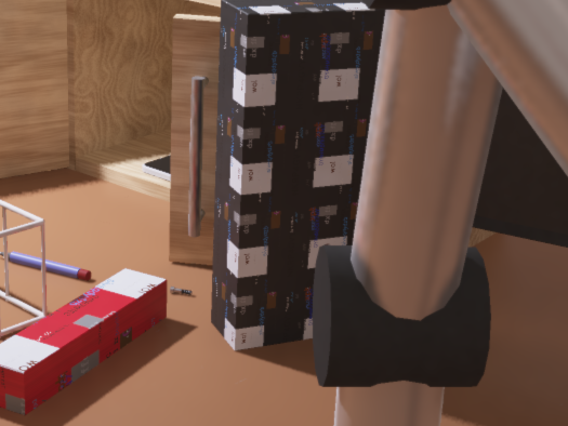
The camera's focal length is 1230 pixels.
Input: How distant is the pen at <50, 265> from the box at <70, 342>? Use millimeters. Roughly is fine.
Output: approximately 210 mm
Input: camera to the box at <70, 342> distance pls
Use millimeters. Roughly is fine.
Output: approximately 923 mm
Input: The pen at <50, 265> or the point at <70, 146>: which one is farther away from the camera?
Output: the point at <70, 146>
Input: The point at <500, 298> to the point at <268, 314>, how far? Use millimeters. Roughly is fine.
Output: approximately 242 mm
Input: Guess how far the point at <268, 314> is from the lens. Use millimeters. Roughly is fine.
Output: approximately 999 mm
